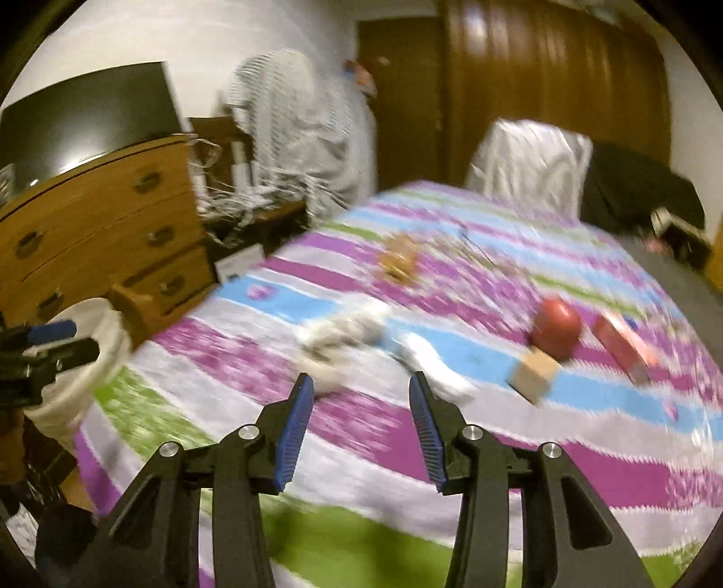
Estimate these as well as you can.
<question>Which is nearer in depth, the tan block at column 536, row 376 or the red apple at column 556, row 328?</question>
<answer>tan block</answer>
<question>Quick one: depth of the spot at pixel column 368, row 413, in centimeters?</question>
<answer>20.8</answer>
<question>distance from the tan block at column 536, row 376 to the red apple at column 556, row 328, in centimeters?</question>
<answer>8.6</answer>
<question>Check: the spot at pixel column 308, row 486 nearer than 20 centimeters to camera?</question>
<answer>Yes.</answer>
